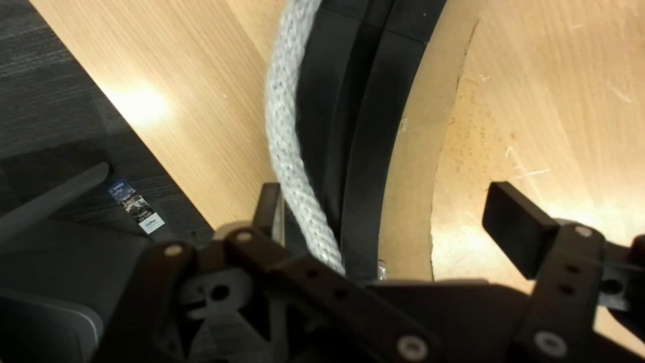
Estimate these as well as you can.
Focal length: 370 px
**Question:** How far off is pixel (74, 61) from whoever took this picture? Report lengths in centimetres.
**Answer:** 121.5 cm

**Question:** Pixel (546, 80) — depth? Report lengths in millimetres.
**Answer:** 279 mm

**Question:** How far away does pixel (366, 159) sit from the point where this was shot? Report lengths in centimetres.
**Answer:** 22.6 cm

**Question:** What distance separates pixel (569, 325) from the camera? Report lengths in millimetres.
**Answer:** 72 mm

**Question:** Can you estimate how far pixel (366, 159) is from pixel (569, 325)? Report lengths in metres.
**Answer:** 0.161 m

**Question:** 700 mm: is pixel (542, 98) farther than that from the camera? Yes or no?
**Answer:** no

